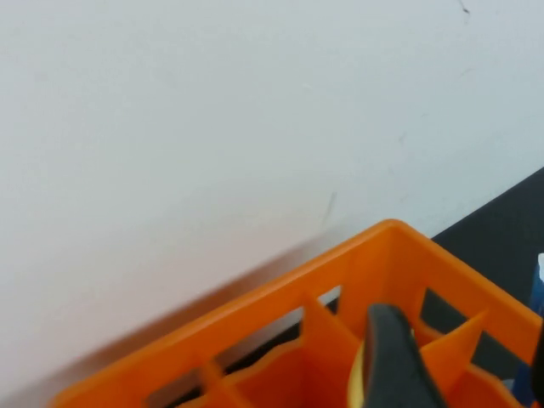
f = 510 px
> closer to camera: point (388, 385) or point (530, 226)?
point (388, 385)
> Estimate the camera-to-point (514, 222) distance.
22.8 inches
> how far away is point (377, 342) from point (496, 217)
21.7 inches
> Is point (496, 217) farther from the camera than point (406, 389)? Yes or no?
yes
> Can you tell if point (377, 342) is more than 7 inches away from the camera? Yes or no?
no
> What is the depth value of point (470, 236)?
22.2 inches
